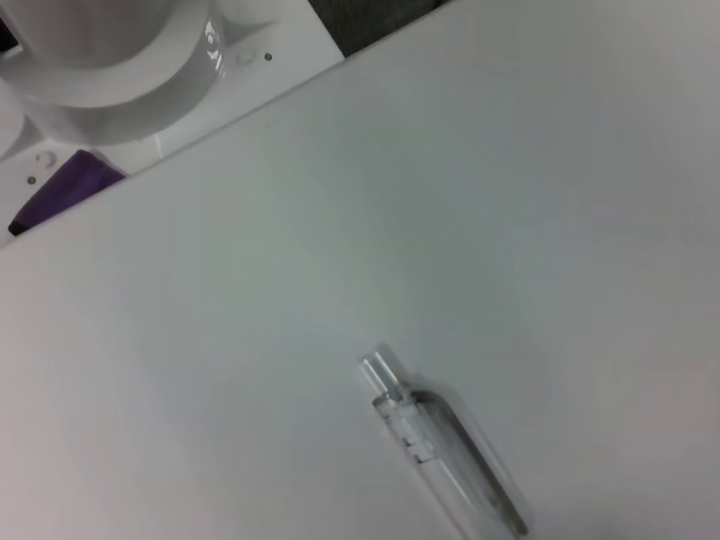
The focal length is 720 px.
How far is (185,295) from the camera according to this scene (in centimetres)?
18.5

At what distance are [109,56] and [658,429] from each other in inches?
20.82

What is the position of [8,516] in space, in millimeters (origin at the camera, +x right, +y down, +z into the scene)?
(-81, 57, 171)

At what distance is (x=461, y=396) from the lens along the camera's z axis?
18.7 cm

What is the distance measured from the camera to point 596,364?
0.193 m

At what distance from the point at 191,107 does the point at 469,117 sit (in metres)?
0.564

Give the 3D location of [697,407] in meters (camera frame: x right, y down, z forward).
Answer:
(0.090, 0.037, 0.194)

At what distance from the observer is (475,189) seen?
0.650 ft

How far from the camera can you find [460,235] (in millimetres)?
195

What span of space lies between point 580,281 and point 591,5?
0.082 metres

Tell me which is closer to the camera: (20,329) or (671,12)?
(20,329)

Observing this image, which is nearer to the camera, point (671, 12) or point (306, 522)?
point (306, 522)

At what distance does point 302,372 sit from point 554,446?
6.8cm

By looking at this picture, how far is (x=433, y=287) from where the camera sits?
0.192 meters

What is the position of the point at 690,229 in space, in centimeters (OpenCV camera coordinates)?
(9.2, -1.1, 20.3)

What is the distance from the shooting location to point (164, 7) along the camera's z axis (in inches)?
23.90

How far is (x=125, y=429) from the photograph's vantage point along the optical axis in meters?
0.178

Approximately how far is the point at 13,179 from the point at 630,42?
1.988 feet

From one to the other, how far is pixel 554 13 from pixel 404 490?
140 millimetres

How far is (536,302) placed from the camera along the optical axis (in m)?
0.194
